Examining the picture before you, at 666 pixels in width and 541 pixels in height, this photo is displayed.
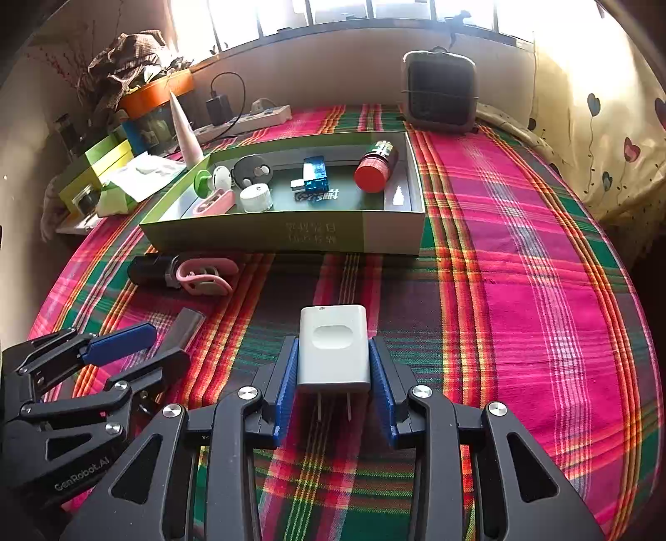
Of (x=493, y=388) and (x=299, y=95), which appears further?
(x=299, y=95)

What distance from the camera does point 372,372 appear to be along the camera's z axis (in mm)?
104

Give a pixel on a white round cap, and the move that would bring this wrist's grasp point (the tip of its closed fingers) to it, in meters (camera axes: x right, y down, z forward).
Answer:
[256,198], offset (-0.065, -0.106, 0.077)

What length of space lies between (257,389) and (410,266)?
0.395ft

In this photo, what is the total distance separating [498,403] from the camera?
0.07m

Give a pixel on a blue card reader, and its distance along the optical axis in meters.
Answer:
(315, 173), 0.224 meters

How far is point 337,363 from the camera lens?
108 mm

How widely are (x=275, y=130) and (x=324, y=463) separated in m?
0.48

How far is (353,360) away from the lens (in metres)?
0.11

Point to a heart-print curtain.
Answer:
(604, 137)

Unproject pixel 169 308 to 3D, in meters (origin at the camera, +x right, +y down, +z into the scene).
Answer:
(-0.122, 0.022, 0.166)

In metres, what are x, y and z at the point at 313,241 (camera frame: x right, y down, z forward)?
(-0.012, -0.026, 0.172)

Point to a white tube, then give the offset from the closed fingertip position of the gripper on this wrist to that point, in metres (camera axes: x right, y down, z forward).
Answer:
(185,129), offset (-0.221, -0.263, 0.164)

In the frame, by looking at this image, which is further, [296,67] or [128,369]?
[296,67]

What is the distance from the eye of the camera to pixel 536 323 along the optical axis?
119 mm

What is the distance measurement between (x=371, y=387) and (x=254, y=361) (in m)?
0.07

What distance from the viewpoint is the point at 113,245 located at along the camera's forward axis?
25.1 cm

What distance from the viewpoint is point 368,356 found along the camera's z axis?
0.11 metres

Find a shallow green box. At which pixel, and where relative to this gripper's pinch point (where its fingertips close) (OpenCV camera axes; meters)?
(287,237), offset (-0.031, -0.065, 0.044)

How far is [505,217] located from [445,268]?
93mm

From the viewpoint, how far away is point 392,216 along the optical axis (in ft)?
0.47

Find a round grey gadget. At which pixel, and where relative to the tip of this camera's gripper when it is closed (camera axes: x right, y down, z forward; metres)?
[252, 169], offset (-0.083, -0.151, 0.110)
